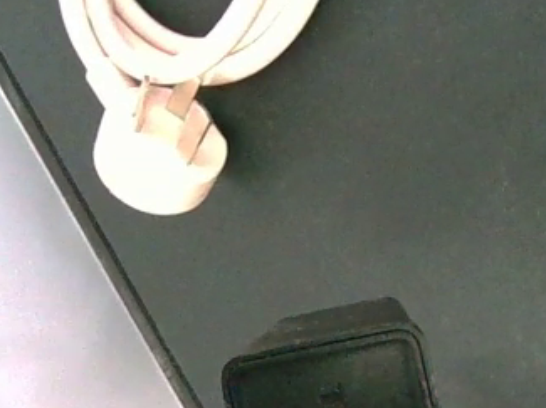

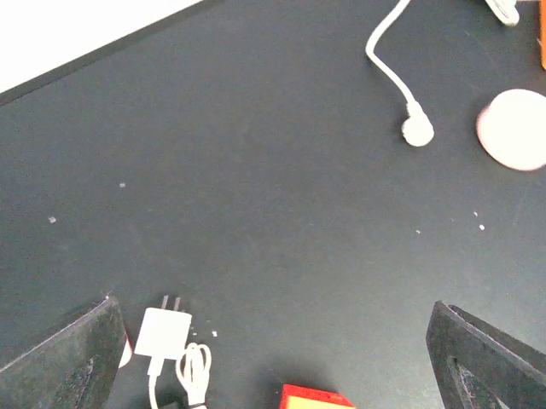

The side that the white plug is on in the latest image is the right.
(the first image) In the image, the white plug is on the left.
